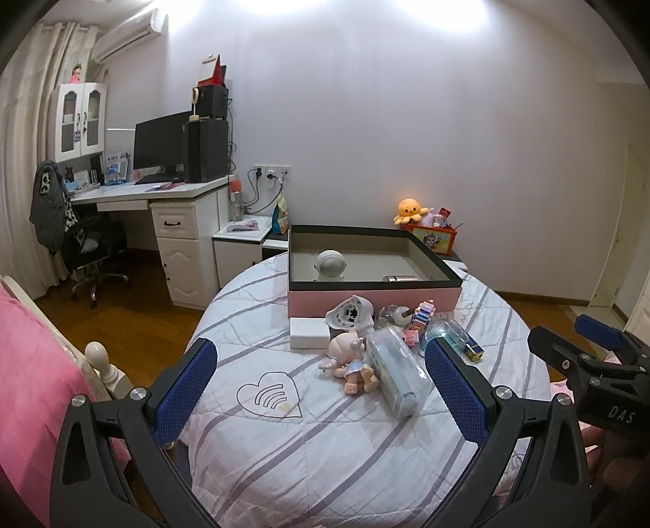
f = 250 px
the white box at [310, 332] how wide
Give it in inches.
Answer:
1.9 in
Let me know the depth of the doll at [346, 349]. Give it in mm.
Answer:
269 mm
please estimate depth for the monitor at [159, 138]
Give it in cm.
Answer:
128.2 cm
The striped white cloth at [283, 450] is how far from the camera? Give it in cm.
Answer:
17.9 cm
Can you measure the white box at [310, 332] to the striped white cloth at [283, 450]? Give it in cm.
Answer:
14.9 cm
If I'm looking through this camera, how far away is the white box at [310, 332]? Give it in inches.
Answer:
11.9 in
